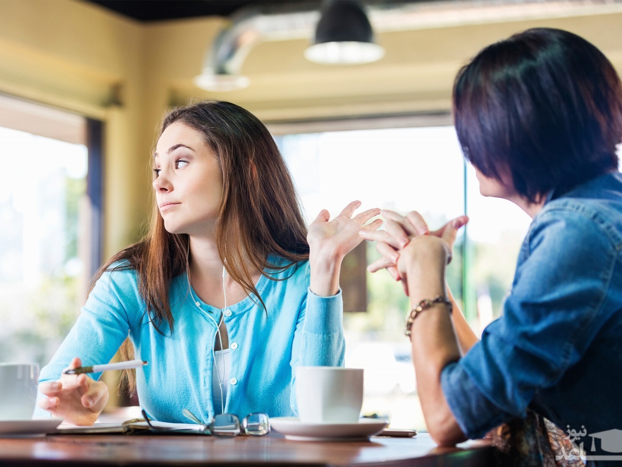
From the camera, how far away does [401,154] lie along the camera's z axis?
17.5 feet

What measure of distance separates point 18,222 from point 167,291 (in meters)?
3.33

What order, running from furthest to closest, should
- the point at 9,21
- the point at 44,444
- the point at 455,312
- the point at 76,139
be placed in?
the point at 76,139 → the point at 9,21 → the point at 455,312 → the point at 44,444

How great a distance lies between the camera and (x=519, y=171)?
1.16m

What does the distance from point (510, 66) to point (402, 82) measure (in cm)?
417

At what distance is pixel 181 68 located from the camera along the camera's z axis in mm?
5418

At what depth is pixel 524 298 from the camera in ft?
3.35

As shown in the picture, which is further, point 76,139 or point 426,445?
point 76,139

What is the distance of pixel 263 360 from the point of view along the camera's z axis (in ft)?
5.43

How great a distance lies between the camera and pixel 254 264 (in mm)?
1779

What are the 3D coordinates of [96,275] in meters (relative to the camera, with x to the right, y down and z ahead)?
(-0.51, 0.10, 1.86)

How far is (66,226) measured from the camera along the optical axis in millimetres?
5114

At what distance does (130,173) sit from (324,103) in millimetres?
1452

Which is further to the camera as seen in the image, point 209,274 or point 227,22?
point 227,22

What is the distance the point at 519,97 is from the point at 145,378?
1.01 meters

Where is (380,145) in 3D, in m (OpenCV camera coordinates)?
(0.48, -0.61, 5.39)

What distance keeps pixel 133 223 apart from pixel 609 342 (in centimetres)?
474

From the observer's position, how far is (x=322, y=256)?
4.89 ft

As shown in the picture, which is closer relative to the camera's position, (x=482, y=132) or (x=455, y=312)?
(x=482, y=132)

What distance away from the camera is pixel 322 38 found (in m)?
3.68

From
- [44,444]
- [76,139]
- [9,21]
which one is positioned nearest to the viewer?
[44,444]

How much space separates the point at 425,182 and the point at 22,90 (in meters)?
2.61

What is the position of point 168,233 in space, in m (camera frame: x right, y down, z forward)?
(-0.34, 0.00, 1.85)
